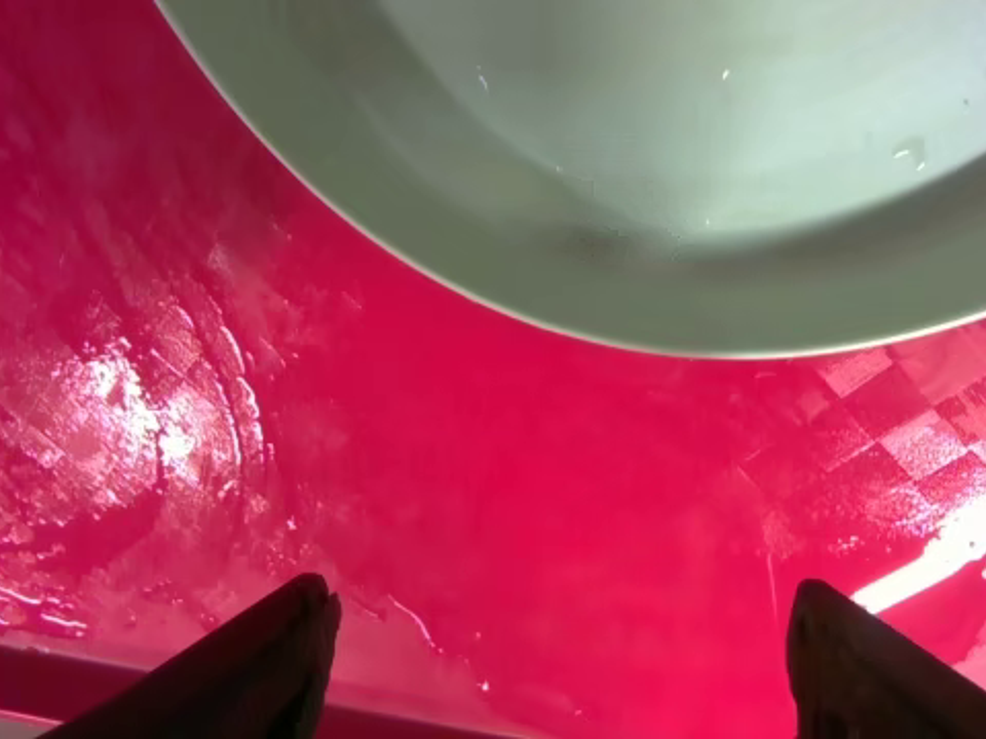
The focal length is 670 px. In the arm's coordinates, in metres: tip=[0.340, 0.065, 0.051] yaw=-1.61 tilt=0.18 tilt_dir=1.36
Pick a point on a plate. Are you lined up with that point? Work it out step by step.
Plate: pixel (730, 142)
Where the gripper would land: (603, 424)
Gap right in the picture ~ 0.021 m
Gap up in the picture ~ 0.060 m
Picture right, in the arm's axes = (cos(yaw), sin(yaw)) = (cos(-1.61), sin(-1.61)) = (-0.039, -0.999)
Picture up, in the arm's axes = (-sin(yaw), cos(yaw)) = (0.999, -0.039)
Move = gap right * picture right + gap up * picture up = 0.021 * (-0.039, -0.999) + 0.060 * (0.999, -0.039) = (0.059, -0.023) m
Goal = tip + move = (0.340, 0.065) + (0.059, -0.023) = (0.399, 0.042) m
Distance to move = sqrt(0.059**2 + (-0.023)**2) = 0.063 m
Lined up (within 0.02 m)? 0.063 >= 0.02, so no
